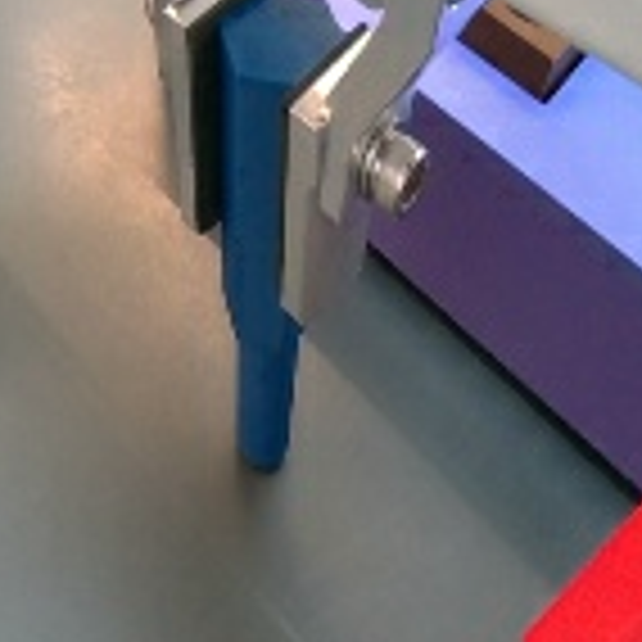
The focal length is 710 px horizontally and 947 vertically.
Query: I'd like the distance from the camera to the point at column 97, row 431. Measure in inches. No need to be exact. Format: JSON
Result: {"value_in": 8}
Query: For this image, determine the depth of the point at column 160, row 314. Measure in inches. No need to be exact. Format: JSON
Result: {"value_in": 9}
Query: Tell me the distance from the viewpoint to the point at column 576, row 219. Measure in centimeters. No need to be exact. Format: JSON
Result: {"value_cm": 19}
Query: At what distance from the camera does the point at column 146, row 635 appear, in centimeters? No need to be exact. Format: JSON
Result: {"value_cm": 17}
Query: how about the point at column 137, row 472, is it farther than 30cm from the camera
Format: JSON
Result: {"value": false}
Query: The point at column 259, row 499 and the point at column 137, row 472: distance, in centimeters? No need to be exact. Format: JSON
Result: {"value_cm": 3}
